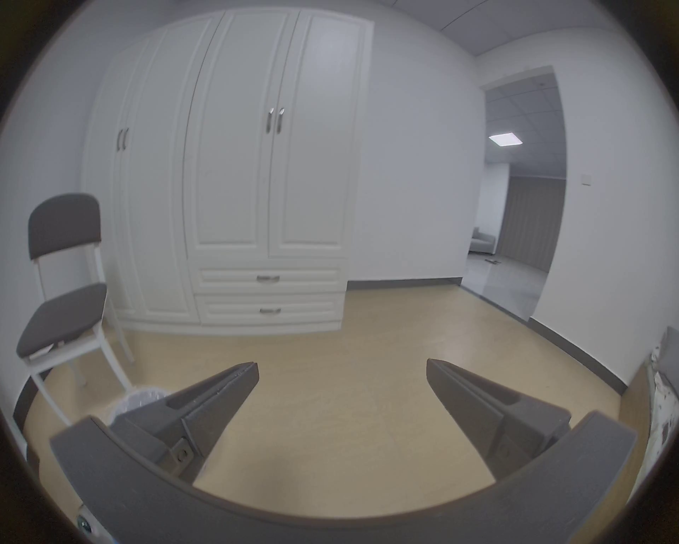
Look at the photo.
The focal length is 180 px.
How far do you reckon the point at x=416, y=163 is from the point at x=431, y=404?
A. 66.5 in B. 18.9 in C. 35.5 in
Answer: A. 66.5 in
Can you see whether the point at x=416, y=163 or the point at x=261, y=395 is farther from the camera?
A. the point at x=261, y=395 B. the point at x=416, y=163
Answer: B. the point at x=416, y=163
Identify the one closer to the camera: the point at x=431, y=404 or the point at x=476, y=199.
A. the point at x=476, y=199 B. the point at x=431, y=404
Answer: B. the point at x=431, y=404
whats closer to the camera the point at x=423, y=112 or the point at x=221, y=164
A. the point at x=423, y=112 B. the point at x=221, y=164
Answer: B. the point at x=221, y=164
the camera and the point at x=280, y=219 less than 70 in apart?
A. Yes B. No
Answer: A. Yes
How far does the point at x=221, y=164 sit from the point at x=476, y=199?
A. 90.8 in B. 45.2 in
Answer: A. 90.8 in
